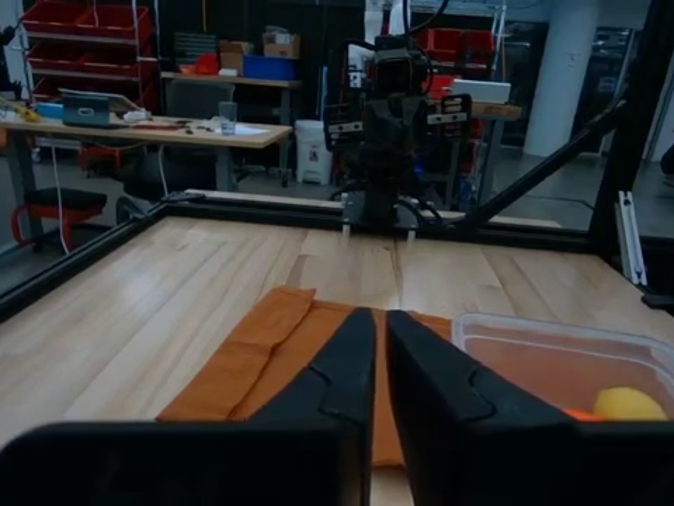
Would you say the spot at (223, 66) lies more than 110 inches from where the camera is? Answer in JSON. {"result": true}
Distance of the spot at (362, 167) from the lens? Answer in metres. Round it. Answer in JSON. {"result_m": 0.72}
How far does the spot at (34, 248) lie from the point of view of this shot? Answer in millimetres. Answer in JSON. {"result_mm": 2781}
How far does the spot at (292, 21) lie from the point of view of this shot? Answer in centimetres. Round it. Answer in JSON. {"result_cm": 419}
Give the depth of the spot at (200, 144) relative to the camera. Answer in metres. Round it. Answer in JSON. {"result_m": 2.12}
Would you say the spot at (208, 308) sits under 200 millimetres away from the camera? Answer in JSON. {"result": false}
